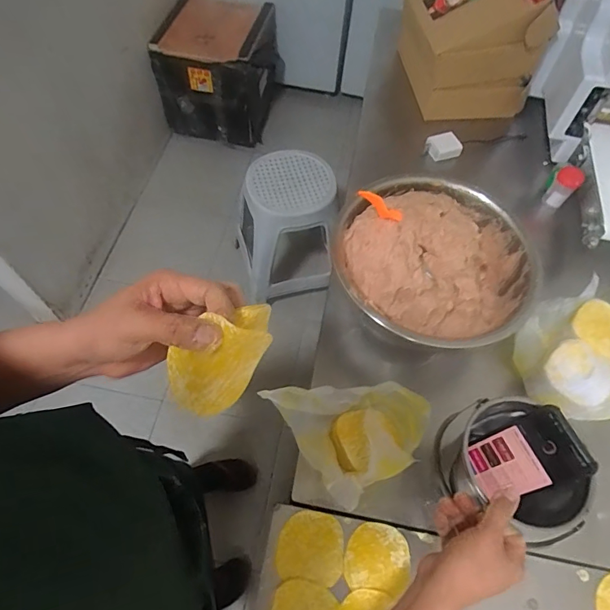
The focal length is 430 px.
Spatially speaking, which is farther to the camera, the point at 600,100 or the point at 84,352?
the point at 600,100

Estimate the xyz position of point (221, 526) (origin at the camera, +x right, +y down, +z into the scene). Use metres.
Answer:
(-0.251, 0.664, 1.298)

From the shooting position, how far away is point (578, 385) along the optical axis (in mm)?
572

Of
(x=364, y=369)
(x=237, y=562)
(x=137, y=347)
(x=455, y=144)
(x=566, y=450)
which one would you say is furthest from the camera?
(x=237, y=562)

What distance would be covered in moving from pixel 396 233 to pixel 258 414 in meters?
1.11

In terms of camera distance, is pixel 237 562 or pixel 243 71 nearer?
pixel 237 562

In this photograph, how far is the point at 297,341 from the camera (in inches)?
62.02

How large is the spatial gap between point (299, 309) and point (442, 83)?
3.016 feet

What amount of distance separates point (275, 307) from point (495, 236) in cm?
101.3

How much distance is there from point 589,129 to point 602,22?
17.0 centimetres

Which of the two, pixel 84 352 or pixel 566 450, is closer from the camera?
pixel 84 352

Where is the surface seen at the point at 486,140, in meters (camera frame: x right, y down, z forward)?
(0.398, -0.363, 0.956)

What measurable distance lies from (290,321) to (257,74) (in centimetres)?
104.4

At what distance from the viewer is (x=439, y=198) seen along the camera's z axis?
2.092 feet

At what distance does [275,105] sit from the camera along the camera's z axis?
2337 millimetres

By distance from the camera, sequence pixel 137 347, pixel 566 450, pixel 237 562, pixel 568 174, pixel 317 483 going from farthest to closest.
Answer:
pixel 237 562, pixel 568 174, pixel 317 483, pixel 566 450, pixel 137 347

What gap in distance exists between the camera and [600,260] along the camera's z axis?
0.78 metres

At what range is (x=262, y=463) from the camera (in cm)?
145.0

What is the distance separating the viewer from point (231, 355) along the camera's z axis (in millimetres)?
290

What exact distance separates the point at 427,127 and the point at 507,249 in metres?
0.39

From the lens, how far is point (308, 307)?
160.0 cm

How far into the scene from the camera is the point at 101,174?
5.256 feet

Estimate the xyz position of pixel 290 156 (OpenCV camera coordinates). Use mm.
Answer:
(-45, -464, 1349)
